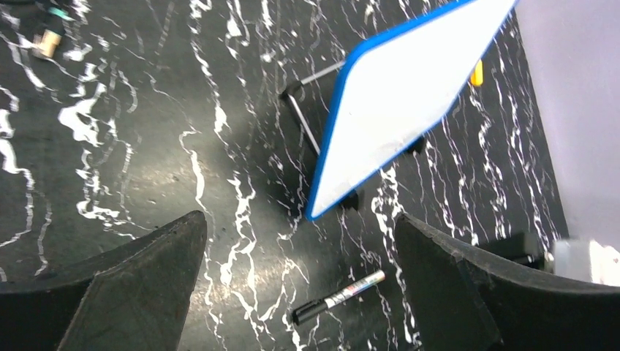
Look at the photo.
What is the fingertip distance to the marker seen at (317, 306)?

245 mm

How far is the whiteboard seen at (407, 69) from where the picture was taken?

250 mm

Gripper aimed at the whiteboard seen at (407, 69), within 50 mm? True or false?

false

